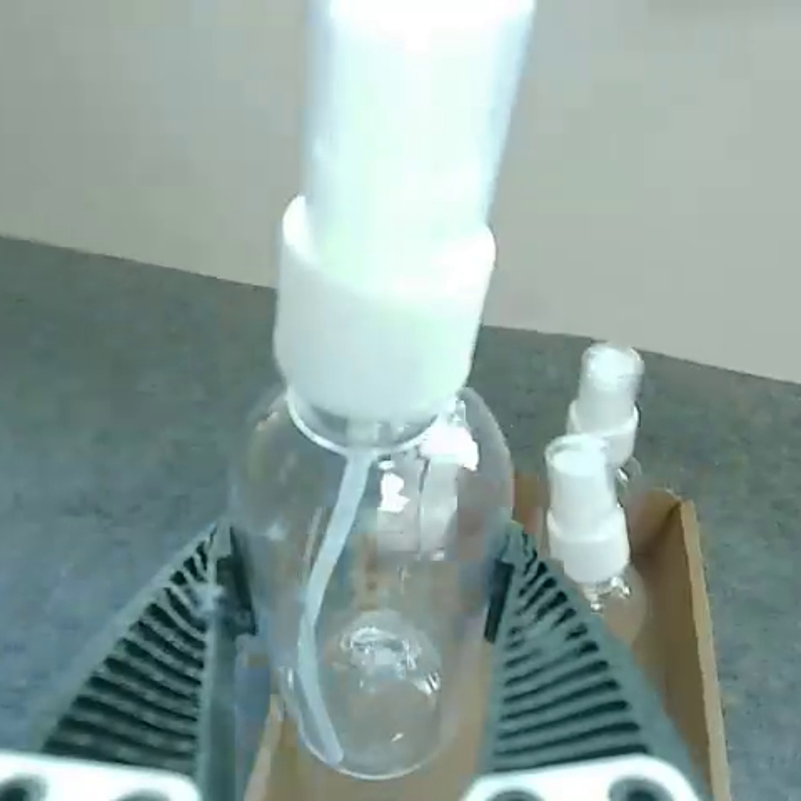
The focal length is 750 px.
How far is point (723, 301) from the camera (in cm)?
41.1
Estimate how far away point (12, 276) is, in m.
0.547
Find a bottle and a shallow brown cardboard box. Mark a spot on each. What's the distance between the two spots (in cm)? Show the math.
Bottle: at (604, 413), depth: about 24.0 cm
Shallow brown cardboard box: at (680, 649), depth: about 29.6 cm
Gap in the image plane: about 10.4 cm
Depth gap = 29.6 - 24.0 = 5.6 cm
Total distance = sqrt(gap in the image plane^2 + depth gap^2) = sqrt(10.4^2 + 5.6^2) = 11.8 cm
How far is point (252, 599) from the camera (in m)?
0.115
